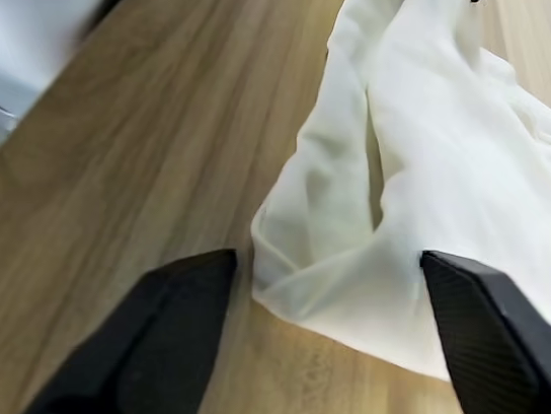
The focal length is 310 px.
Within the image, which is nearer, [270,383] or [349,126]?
[270,383]

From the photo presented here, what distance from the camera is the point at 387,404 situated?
9.1 cm

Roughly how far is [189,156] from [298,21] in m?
0.099

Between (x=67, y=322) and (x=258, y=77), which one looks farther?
(x=258, y=77)

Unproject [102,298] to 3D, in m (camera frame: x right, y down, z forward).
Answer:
(-0.046, 0.024, 0.084)

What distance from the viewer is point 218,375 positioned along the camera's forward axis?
0.083m

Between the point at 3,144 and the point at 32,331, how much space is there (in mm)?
55

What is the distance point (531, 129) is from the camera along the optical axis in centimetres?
18.1

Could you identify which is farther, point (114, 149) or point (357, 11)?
point (357, 11)

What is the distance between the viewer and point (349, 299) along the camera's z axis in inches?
3.66

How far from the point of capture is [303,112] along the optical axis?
0.132m

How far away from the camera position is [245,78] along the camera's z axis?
0.135m

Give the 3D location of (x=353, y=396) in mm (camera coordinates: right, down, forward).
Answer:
(24, 59, 90)

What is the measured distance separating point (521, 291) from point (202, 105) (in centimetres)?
11.6

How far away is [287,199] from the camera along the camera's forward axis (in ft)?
0.358

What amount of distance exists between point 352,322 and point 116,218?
7.9cm

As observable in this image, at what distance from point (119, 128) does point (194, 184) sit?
3.0cm

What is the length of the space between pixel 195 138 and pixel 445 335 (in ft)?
0.339

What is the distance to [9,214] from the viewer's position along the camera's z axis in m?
0.087

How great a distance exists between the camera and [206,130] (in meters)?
0.118

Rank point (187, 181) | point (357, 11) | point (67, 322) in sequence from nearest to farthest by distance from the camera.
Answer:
1. point (67, 322)
2. point (187, 181)
3. point (357, 11)

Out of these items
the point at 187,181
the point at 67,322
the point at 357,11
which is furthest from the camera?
the point at 357,11

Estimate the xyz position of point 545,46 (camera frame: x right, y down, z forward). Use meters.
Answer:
(0.246, -0.147, 0.272)
